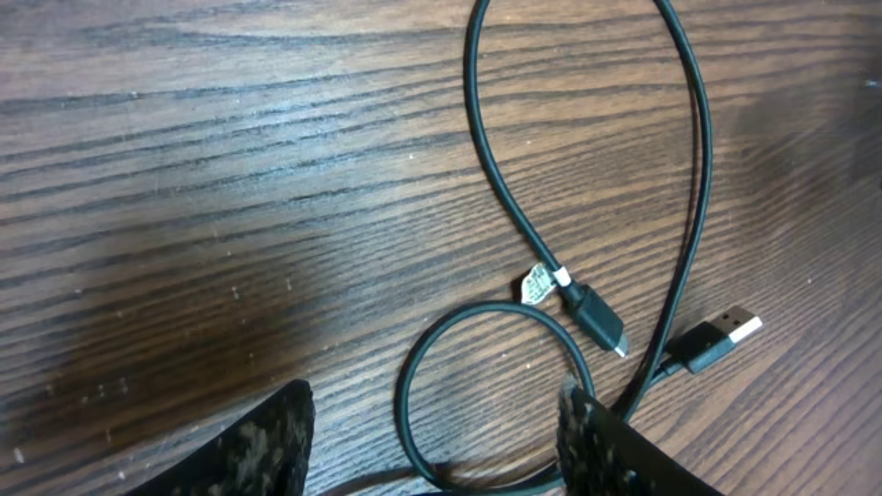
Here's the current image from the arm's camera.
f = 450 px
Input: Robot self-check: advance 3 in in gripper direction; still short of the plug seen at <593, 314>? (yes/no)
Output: No.
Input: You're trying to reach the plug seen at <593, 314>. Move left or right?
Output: Right.
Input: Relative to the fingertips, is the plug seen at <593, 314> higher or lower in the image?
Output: Higher.
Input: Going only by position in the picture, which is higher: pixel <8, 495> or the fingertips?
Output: The fingertips.
